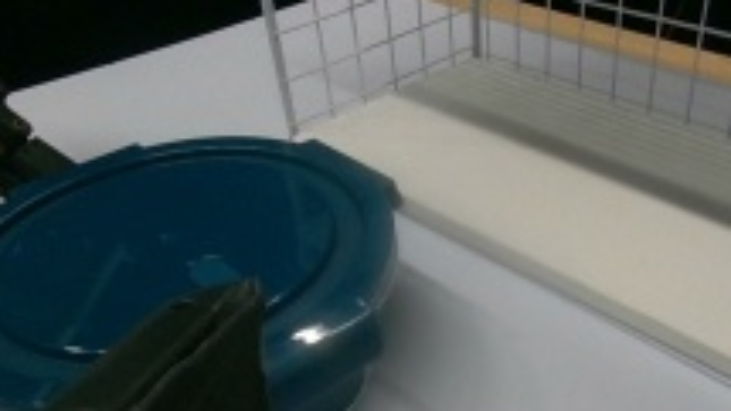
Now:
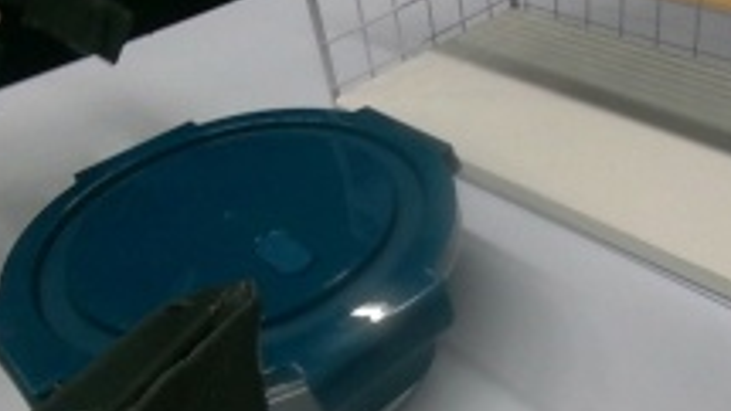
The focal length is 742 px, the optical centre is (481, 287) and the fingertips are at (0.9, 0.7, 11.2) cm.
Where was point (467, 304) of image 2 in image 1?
[402, 336]
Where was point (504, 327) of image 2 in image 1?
[439, 362]
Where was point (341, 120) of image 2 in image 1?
[286, 150]
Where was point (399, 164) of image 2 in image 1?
[340, 195]
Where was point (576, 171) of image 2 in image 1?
[525, 216]
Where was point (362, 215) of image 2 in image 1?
[301, 243]
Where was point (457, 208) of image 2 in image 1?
[395, 241]
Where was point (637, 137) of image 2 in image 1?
[588, 186]
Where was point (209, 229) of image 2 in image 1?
[143, 251]
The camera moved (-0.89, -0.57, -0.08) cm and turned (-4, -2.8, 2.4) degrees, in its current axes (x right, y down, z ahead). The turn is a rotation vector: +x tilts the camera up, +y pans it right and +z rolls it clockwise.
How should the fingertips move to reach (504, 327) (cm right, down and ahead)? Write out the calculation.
Same point in image 1: (439, 362)
Lens distortion: small, but there's too little parallax to triangulate reliably
Depth by eye ~ 28.8 cm
Right of the camera = (x - centre x) * depth / focal length = (504 - 481) * 28.8 / 742 = 0.9 cm
Down from the camera = (y - centre y) * depth / focal length = (327 - 287) * 28.8 / 742 = 1.6 cm
Offset = (right, down, depth) - fingertips = (0.9, 1.6, 28.8) - (0.9, 0.7, 11.2) = (0.0, 0.9, 17.6) cm
Is that point where the fingertips would close? no
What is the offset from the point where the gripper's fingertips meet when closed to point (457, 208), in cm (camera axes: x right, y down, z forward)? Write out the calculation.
Same point in image 1: (395, 241)
Lens distortion: small
With the camera's turn undone = (395, 241) rotated by (4, 2.8, -2.4) degrees = (428, 192)
Disparity in x = 428 - 457 = -29 px
Pixels from centre = 428 - 481 = -53 px
Depth = (focal length * move right - pixels from centre * move ahead) / disparity = (742 * (-0.89) - (-53) * (-0.08)) / (-29) = (-660.38 - 4.24) / (-29) = -664.62 / (-29) = 22.9 cm
Right of the camera = (x - centre x) * depth / focal length = (457 - 481) * 22.9 / 742 = -0.7 cm
Down from the camera = (y - centre y) * depth / focal length = (208 - 287) * 22.9 / 742 = -2.4 cm
Offset = (right, down, depth) - fingertips = (-0.7, -2.4, 22.9) - (0.9, 0.7, 11.2) = (-1.6, -3.1, 11.7) cm
Is that point where the fingertips would close? no
